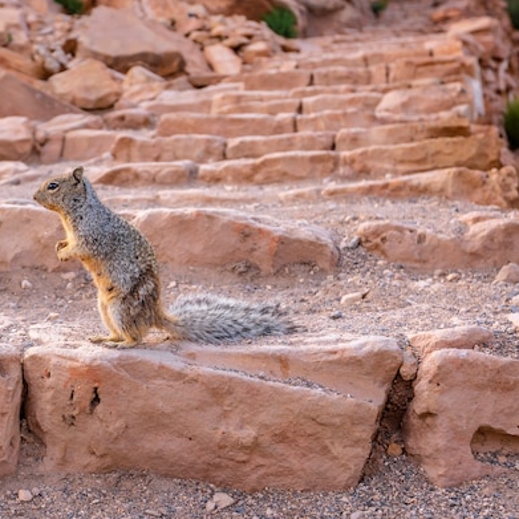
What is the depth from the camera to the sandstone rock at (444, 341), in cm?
351.6
